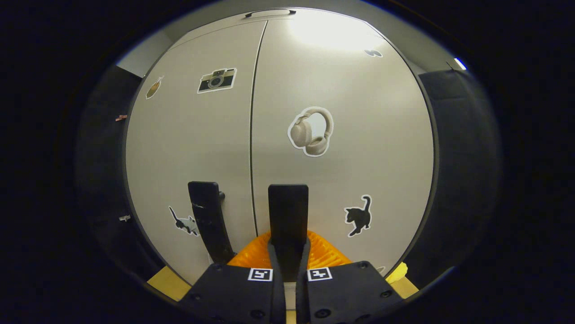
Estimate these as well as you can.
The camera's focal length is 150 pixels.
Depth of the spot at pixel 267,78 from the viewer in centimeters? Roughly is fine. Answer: 13 cm
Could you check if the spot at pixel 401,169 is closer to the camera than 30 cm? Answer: yes
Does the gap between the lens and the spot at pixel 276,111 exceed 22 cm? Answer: no
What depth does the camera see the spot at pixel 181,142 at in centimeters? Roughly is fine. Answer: 13 cm
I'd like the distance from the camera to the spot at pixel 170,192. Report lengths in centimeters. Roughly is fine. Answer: 13 cm
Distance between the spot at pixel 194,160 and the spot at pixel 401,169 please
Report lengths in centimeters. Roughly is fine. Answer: 24 cm
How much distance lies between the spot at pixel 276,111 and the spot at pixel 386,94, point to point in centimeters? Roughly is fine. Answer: 14 cm
